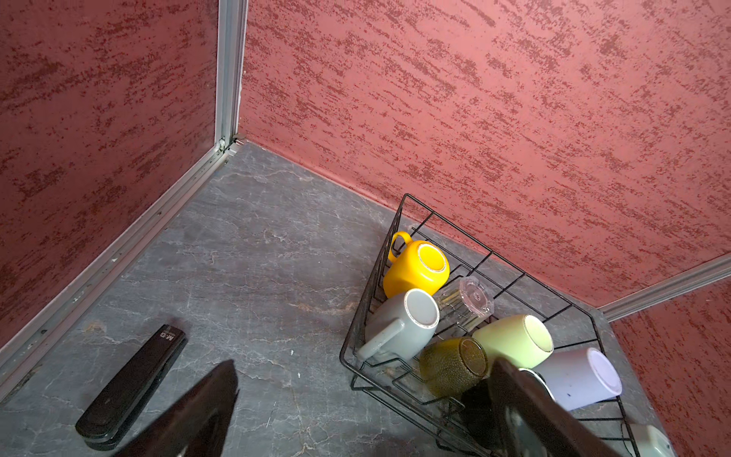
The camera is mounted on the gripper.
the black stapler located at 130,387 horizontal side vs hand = Left.
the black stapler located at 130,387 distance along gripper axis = 9.0 centimeters.
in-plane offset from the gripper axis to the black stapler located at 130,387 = Left 22.0 centimeters / down 14.9 centimeters.
